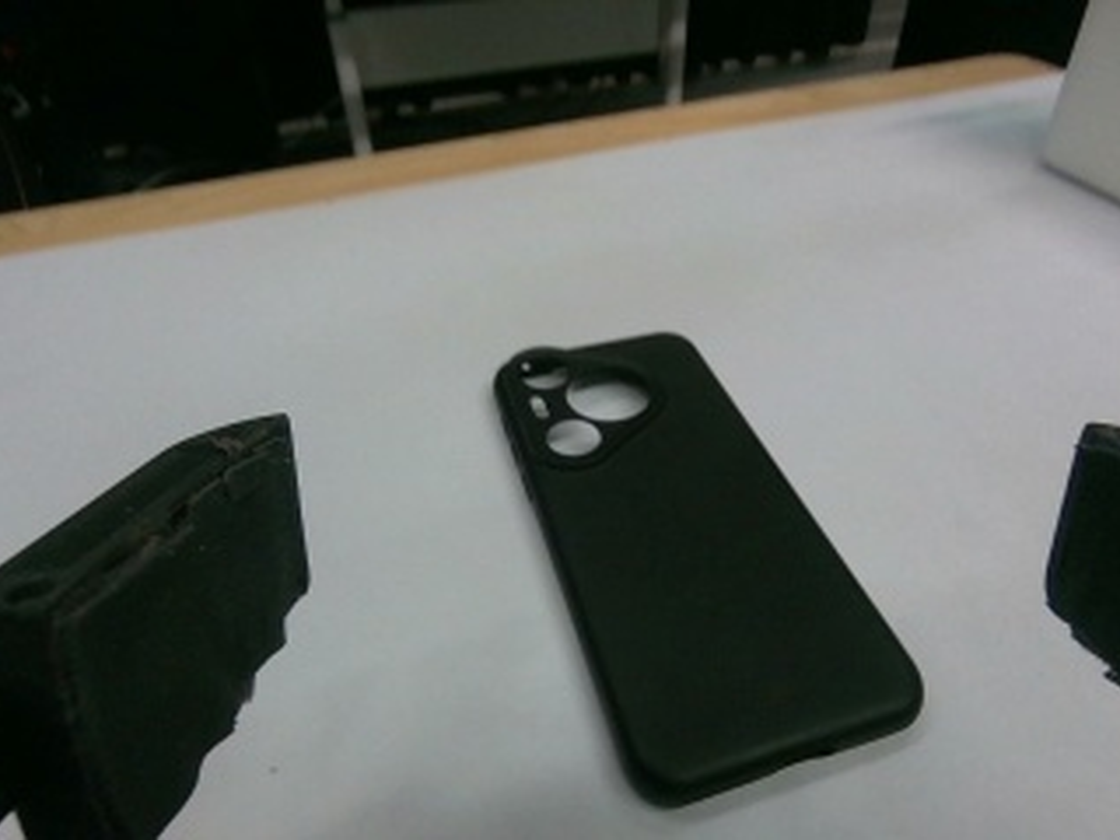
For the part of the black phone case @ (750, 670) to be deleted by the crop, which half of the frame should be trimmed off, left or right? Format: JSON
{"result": "right"}
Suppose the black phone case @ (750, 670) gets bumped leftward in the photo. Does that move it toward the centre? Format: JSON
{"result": "yes"}
